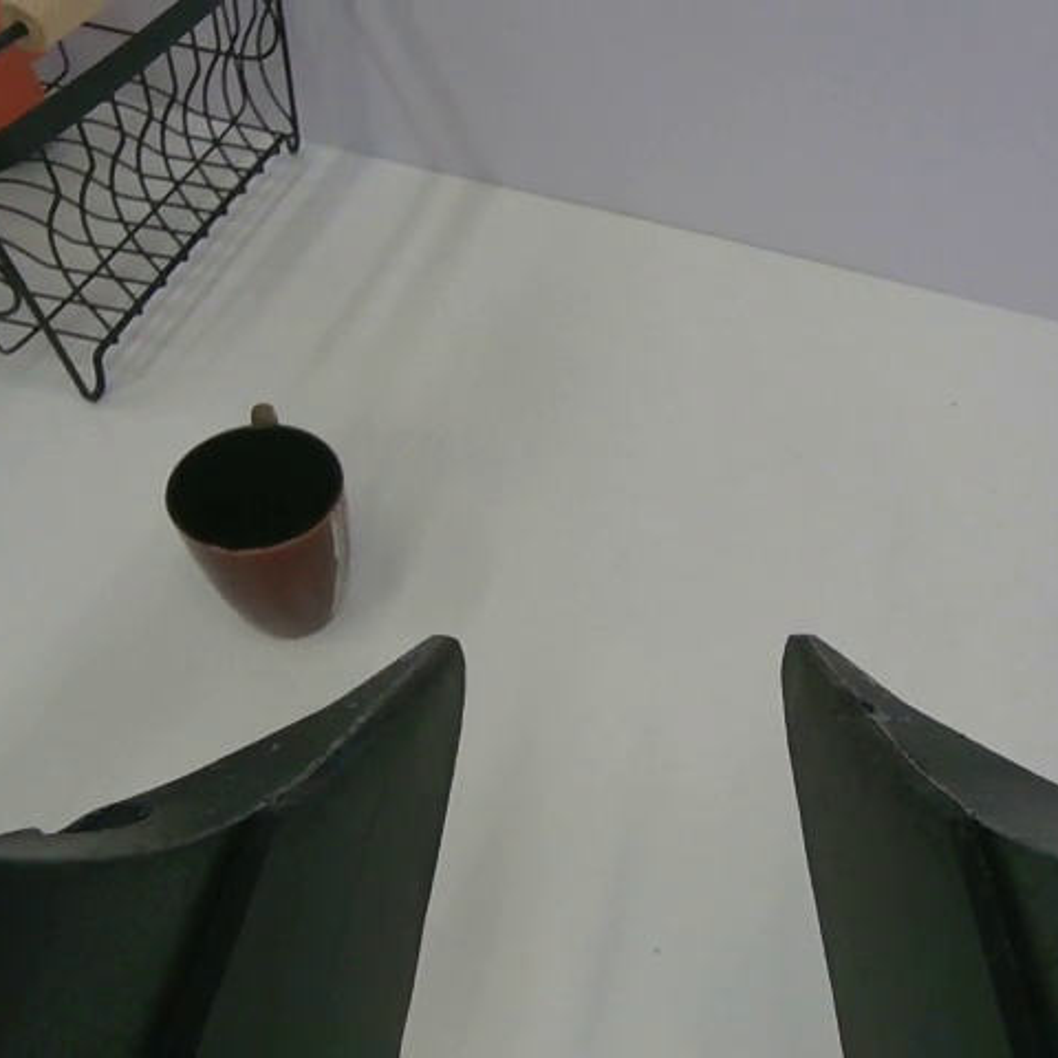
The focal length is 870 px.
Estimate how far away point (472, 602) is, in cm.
41.8
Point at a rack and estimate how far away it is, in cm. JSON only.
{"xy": [73, 210], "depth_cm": 55.6}
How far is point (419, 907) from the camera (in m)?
0.120
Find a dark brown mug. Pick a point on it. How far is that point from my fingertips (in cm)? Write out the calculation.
Where the fingertips would meet: at (621, 654), depth ≈ 14.9 cm
Dark brown mug: at (254, 497), depth ≈ 37.5 cm
Forward = object depth - fingertip depth = 37.5 - 14.9 = 22.6 cm
Right of the fingertips ≈ -16.6 cm
Down from the fingertips ≈ -3.7 cm
Straight-line distance = √(forward² + right² + down²) = √(22.6² + (-16.6)² + (-3.7)²) = 28.3 cm
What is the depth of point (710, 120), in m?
0.574
